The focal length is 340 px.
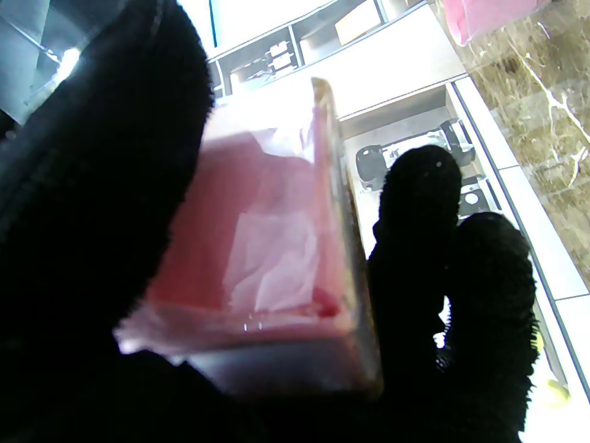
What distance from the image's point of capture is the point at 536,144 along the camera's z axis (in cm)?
45.8

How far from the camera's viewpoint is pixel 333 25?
0.97 m

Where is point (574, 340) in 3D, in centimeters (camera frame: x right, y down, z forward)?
(41.7, 17.9, 51.6)

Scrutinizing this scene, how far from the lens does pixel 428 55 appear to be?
815 millimetres

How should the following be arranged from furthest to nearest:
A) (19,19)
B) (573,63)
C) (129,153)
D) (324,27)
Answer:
(19,19) → (324,27) → (573,63) → (129,153)

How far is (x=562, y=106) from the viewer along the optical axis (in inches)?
14.34

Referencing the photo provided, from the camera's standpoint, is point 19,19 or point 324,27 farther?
point 19,19

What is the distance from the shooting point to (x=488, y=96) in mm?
588

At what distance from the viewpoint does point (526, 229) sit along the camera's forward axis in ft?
1.92

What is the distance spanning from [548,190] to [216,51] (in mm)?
985

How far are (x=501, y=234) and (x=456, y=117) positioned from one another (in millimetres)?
758

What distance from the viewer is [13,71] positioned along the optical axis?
87.28 inches

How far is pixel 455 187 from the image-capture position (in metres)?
0.10

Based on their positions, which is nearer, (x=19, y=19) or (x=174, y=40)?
(x=174, y=40)

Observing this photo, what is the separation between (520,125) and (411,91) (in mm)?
347

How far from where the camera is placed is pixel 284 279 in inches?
2.75

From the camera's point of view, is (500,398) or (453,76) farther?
(453,76)

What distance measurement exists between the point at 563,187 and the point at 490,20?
0.23m

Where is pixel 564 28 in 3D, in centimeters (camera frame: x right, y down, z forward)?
(24.1, -17.3, 31.2)

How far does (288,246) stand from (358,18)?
3.455 ft

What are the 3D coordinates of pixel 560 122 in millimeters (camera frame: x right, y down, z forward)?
(288, -107, 378)

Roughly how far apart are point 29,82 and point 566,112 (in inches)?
118.00

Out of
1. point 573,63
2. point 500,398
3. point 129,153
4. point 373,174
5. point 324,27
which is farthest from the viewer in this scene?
point 324,27
